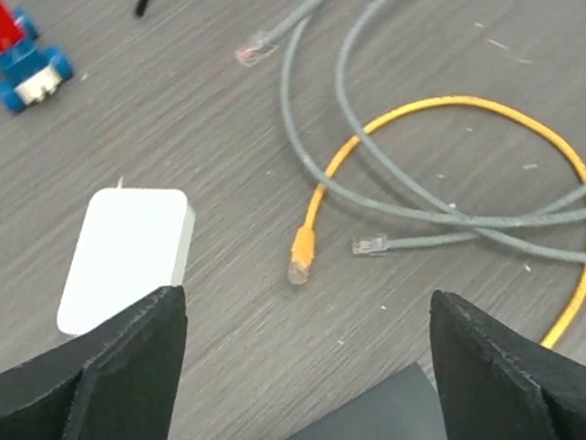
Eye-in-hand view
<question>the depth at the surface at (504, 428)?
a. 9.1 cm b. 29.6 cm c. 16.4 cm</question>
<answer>a</answer>
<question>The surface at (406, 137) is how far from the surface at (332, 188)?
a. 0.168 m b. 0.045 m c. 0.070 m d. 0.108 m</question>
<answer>c</answer>
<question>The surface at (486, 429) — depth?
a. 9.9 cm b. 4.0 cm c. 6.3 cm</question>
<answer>a</answer>
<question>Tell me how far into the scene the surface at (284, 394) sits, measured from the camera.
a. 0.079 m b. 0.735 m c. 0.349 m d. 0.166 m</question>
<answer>c</answer>
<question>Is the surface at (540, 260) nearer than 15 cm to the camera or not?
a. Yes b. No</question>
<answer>b</answer>
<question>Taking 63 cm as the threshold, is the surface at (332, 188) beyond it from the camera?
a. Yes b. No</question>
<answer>b</answer>
